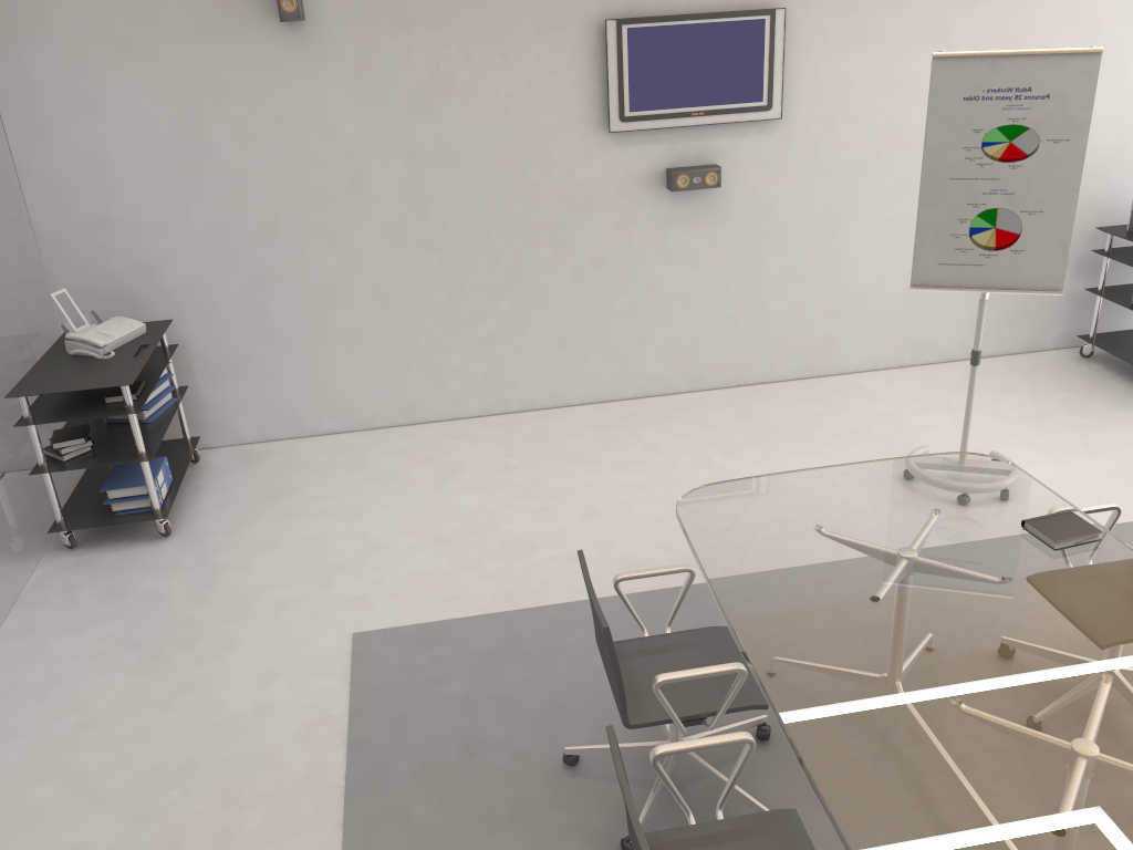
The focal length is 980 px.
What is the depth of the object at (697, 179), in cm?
568.0
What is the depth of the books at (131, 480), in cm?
503.8
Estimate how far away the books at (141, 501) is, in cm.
506.9
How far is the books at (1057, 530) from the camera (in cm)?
322.8
